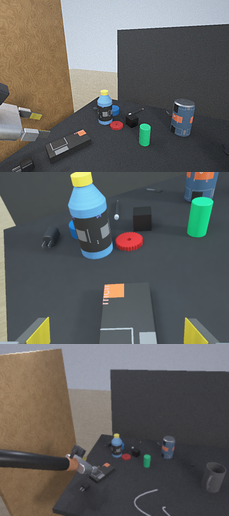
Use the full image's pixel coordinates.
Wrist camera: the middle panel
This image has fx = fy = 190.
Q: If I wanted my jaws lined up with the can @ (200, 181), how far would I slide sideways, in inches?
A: right by 7.2in
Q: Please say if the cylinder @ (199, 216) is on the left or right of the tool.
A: right
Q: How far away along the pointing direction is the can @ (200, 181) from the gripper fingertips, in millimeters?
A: 330mm
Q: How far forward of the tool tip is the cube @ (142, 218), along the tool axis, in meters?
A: 0.276m
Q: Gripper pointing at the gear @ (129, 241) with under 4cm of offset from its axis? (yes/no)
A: no
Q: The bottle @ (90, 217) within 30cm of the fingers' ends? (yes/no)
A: yes
